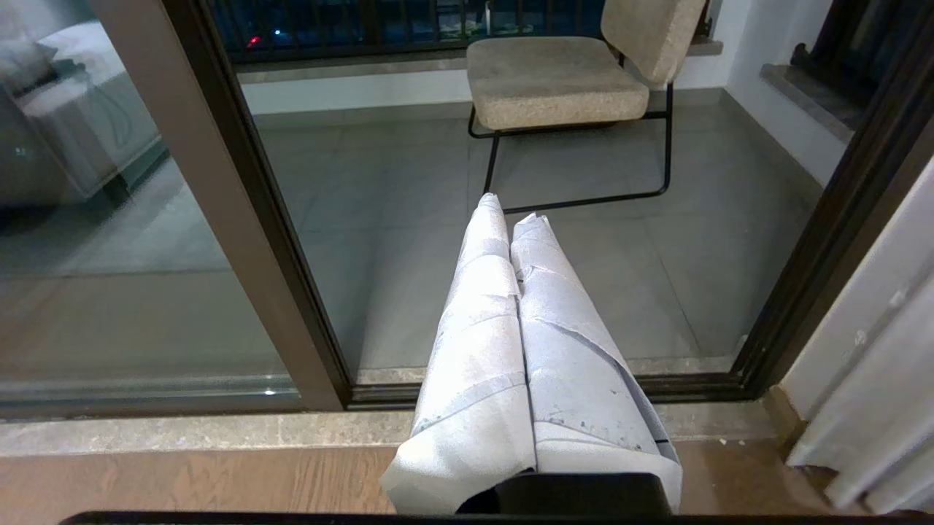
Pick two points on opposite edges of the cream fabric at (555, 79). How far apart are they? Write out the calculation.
Physical size ~ 52.3 cm
Edges: (470, 86), (629, 74)
Size in pixels = sqrt((629 - 470)**2 + (86 - 74)**2) = 159 px
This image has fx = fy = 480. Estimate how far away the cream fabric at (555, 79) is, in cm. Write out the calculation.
Depth = focal length * physical size / size in pixels = 480 * 52.3 / 159 = 157.9 cm
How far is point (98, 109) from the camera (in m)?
1.562
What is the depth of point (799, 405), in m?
0.951
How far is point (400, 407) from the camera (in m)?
1.121
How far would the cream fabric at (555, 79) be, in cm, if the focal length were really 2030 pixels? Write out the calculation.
Depth = focal length * physical size / size in pixels = 2030 * 52.3 / 159 = 667.7 cm
